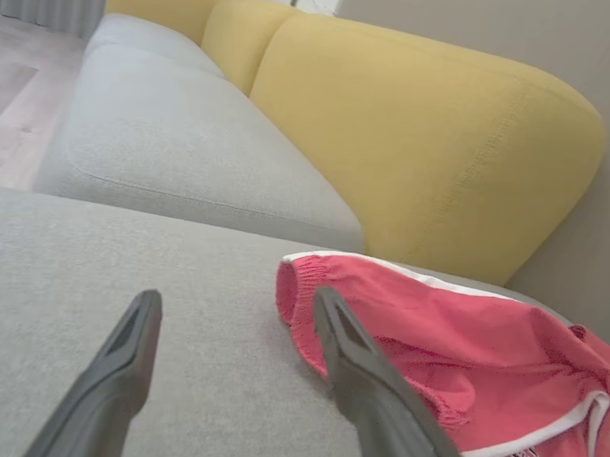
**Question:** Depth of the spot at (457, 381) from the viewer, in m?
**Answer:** Roughly 0.268 meters.

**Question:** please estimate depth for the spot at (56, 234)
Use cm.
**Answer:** Somewhere near 29.0 centimeters.

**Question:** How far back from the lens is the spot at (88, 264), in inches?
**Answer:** Depth: 10.8 inches.

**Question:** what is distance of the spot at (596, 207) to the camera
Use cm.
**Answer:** Looks like 81.7 centimeters.

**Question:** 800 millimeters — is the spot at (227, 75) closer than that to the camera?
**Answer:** No

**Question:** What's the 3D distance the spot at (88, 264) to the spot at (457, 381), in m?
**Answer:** roughly 0.277 meters

